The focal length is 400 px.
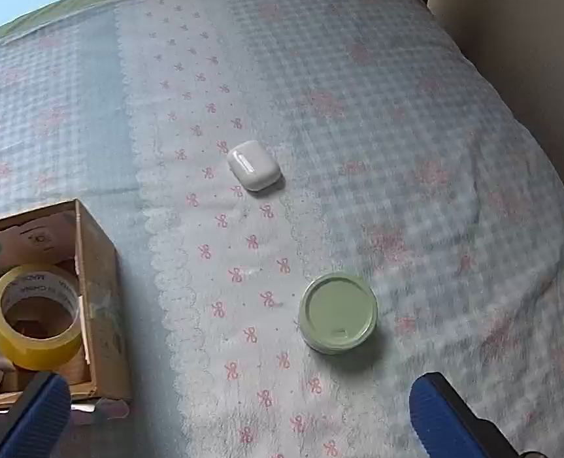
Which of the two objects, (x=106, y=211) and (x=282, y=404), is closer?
(x=282, y=404)

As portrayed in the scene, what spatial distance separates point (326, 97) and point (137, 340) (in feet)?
1.161

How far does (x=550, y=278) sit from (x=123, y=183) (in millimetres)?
497

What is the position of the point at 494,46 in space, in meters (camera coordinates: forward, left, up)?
(0.649, -0.424, 0.362)

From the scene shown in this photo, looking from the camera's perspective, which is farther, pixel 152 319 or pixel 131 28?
pixel 131 28

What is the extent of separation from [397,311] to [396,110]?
25.0 cm

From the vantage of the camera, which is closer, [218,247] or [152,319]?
[152,319]

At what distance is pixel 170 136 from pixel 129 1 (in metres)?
0.330

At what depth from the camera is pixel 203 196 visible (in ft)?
1.369

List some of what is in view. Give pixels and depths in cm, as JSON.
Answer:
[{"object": "bed", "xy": [434, 110], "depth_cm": 47.5}, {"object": "jar", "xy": [337, 314], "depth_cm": 33.4}]

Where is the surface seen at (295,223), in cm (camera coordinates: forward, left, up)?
(40.8, -1.4, 0.5)

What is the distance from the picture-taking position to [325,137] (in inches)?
17.80

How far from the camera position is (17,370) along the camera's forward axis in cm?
32.0

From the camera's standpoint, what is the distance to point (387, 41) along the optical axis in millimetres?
535

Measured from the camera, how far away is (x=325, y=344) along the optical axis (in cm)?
32.3

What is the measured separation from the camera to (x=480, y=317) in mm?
361

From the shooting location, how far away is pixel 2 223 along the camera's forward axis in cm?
29.5

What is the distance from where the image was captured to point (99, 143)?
1.446 ft
